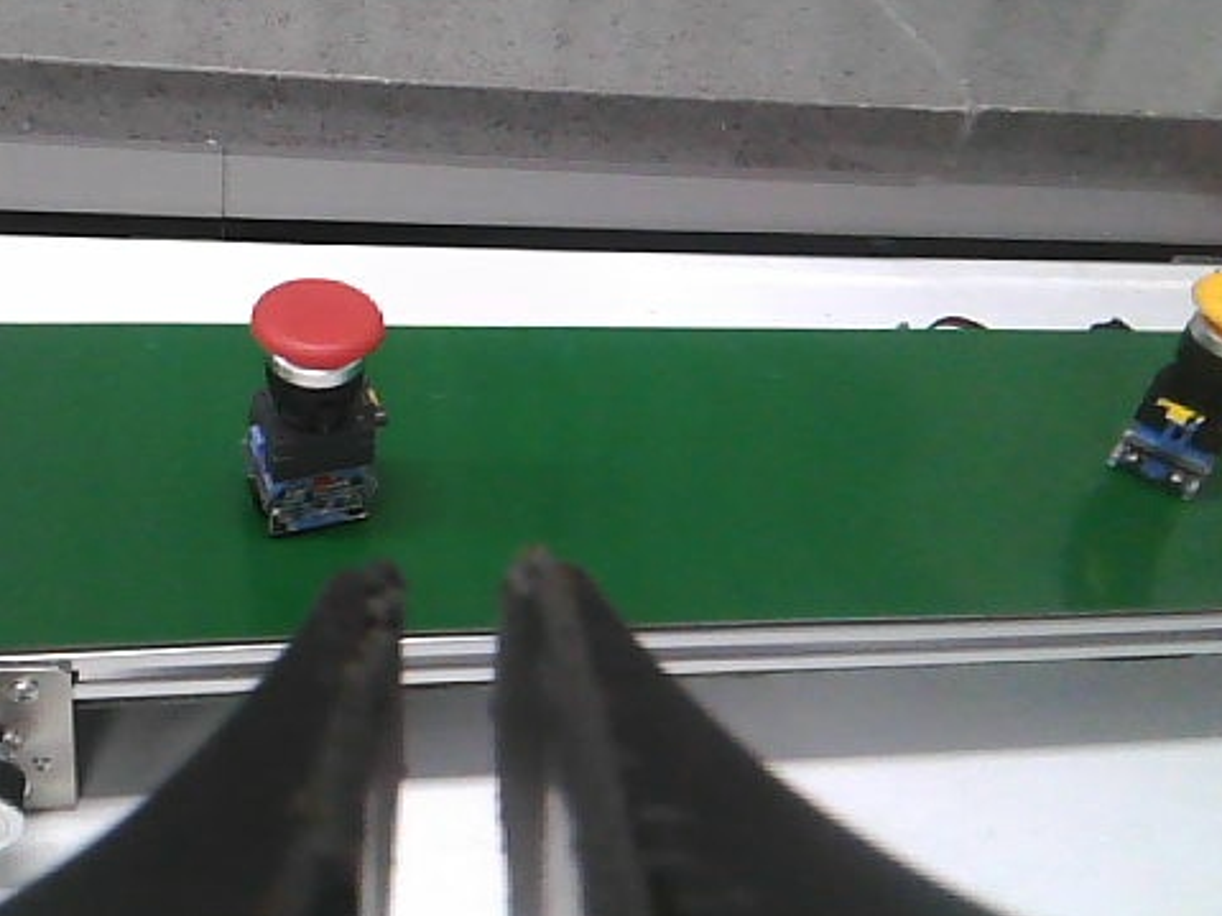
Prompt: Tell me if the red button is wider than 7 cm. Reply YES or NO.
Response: NO

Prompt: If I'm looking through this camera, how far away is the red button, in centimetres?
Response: Roughly 35.2 cm

